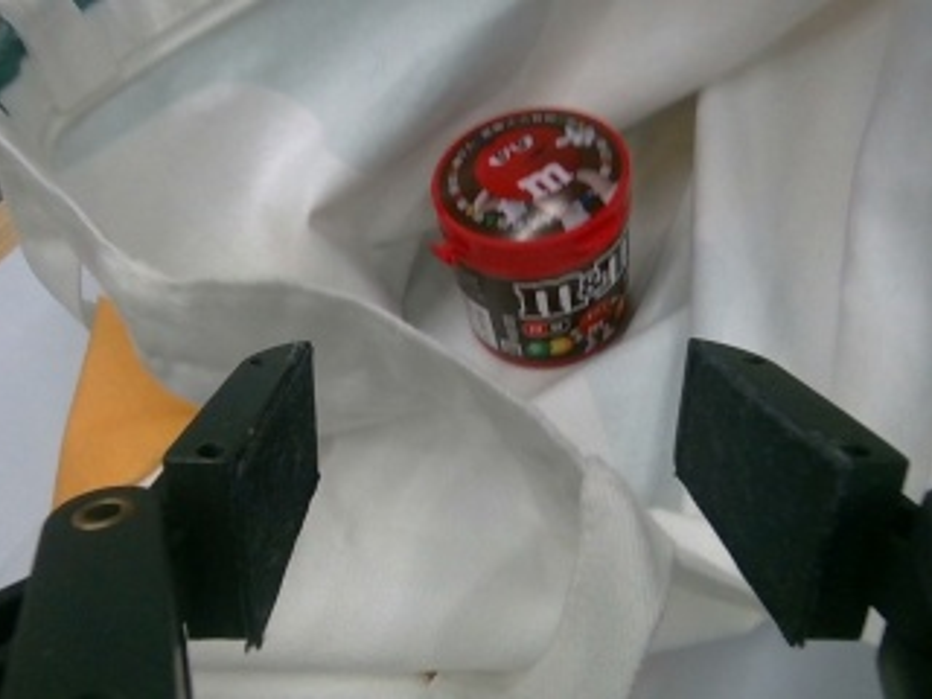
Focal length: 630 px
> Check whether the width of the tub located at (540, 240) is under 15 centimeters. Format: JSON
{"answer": true}
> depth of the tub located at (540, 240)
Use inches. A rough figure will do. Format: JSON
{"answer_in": 7}
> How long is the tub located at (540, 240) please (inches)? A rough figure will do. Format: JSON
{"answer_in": 4}
